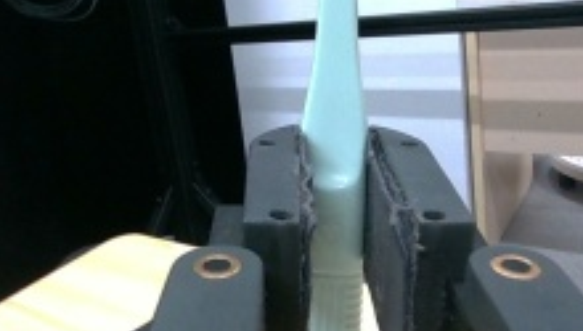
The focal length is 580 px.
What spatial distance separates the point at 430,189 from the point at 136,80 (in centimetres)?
154.4

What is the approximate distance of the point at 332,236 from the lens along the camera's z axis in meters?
0.10

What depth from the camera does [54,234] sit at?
4.635ft

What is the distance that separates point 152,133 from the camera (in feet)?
5.03

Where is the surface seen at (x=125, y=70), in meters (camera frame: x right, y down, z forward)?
(-0.440, -0.254, 1.513)

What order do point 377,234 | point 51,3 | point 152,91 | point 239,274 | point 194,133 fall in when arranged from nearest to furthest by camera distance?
1. point 239,274
2. point 377,234
3. point 51,3
4. point 152,91
5. point 194,133

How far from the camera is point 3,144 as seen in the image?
1288mm

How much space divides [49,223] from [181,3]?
63.3 centimetres

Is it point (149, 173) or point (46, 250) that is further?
point (149, 173)

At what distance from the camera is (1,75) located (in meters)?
1.26

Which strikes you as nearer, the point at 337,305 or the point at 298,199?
the point at 298,199

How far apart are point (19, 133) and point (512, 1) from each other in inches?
44.01

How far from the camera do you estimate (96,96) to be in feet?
4.79

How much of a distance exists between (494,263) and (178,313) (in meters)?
0.04

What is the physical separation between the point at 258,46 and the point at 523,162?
0.89 meters

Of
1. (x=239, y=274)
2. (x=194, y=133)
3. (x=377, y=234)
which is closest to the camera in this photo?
(x=239, y=274)

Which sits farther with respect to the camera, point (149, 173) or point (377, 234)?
point (149, 173)

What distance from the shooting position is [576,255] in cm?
148.5

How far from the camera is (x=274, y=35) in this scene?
1.26 m

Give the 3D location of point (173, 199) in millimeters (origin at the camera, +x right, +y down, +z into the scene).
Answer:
(-319, 92, 1560)

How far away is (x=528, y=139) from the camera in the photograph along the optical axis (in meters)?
1.35

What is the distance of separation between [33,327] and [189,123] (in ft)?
3.66

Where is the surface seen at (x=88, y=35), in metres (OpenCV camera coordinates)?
(-0.508, -0.325, 1.422)
